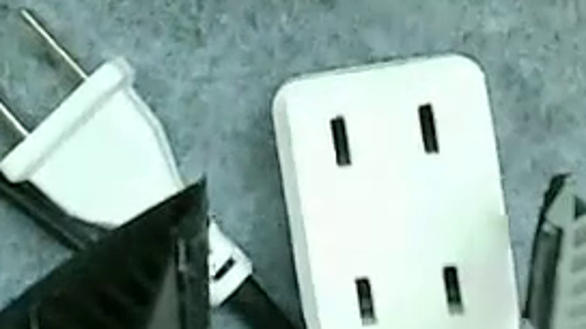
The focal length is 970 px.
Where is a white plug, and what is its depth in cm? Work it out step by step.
Position in the image: (388, 142)
Endpoints: (299, 276), (510, 245)
Size in the image = √((510 − 299)² + (276 − 245)²) = 213 px
Physical size ≈ 2.9 cm
Distance from the camera = focal length × physical size / size in the image = 970 × 2.9 / 213 = 13.2 cm
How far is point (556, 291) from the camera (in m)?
0.105
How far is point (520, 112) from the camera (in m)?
0.145
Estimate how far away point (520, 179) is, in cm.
14.5
